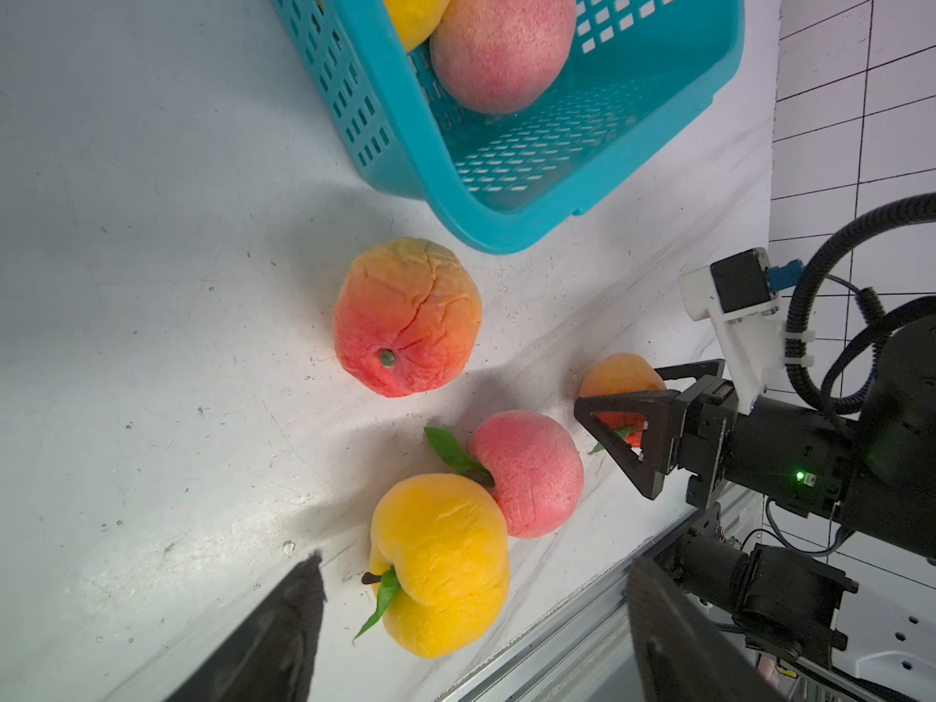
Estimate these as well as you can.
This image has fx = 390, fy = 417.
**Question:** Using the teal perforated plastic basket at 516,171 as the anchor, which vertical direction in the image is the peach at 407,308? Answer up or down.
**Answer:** down

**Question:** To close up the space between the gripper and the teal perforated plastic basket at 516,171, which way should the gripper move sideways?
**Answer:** right

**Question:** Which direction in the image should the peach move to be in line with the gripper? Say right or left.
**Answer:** right

